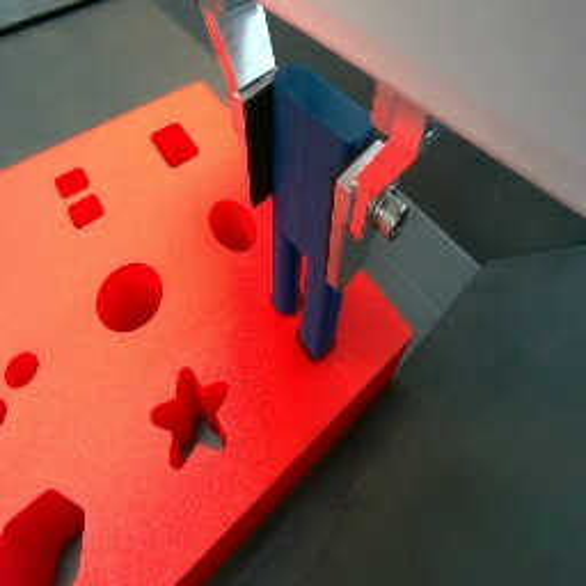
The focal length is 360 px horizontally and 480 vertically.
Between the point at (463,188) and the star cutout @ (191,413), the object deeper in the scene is the point at (463,188).
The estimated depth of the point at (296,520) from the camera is 7.1 in.
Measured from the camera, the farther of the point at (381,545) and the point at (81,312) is the point at (81,312).
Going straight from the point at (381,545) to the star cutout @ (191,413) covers 4.3 in.
